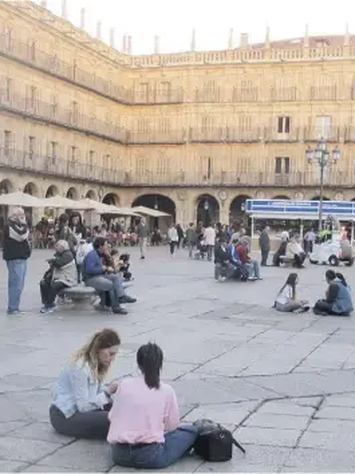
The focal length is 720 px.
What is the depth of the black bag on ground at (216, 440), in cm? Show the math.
Opposite edges: (193, 448), (245, 449)
True span ≈ 30.4 cm
Span in the image = √((245 − 193)² + (449 − 448)²) = 52 px
Depth = focal length × true span ÷ span in the image = 720 × 30.4 ÷ 52 = 420.9 cm
